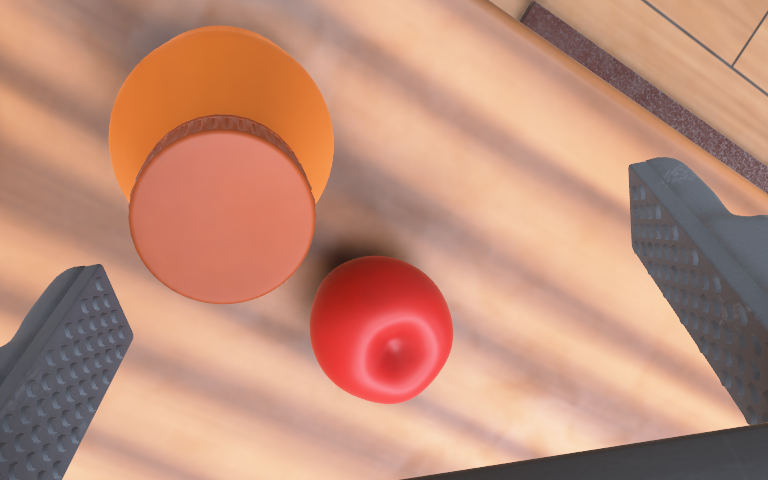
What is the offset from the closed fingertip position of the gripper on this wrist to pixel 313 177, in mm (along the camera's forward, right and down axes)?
(40, -15, -20)

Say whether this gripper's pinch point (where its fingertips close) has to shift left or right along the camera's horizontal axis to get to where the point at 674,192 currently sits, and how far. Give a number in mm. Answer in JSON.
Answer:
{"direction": "right", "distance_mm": 56}

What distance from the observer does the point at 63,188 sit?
0.869 ft

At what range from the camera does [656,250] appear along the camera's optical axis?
0.433 ft

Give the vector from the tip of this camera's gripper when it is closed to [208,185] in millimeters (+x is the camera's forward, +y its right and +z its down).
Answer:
(-17, -30, -14)

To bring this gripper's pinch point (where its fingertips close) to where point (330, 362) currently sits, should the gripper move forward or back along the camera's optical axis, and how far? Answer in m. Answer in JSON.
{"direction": "forward", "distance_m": 0.105}

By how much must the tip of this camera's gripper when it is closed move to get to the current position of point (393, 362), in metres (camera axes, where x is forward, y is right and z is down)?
(0.109, 0.007, 0.042)

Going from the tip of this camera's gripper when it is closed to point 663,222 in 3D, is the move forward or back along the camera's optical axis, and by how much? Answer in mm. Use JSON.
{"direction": "back", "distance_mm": 25}

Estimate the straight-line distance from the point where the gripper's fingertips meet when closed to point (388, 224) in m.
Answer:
0.144

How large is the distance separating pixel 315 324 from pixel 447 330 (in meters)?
0.049

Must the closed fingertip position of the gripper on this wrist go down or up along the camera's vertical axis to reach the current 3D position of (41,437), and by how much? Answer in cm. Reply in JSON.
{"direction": "down", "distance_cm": 3.0}

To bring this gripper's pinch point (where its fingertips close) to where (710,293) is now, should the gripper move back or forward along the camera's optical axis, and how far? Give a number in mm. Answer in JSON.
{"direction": "back", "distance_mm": 42}

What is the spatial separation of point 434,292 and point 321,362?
4.9 centimetres

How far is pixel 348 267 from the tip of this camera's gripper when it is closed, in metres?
0.118

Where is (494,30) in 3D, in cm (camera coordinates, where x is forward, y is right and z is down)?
(28.0, 4.3, -8.2)

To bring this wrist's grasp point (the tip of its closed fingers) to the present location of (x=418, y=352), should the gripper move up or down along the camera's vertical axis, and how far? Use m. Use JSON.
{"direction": "down", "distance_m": 0.038}

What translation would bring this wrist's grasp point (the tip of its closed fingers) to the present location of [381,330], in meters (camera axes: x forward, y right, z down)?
(0.098, 0.003, 0.029)

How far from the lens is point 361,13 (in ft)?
0.878

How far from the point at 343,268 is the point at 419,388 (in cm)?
5.3

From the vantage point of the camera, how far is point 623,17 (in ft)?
3.525
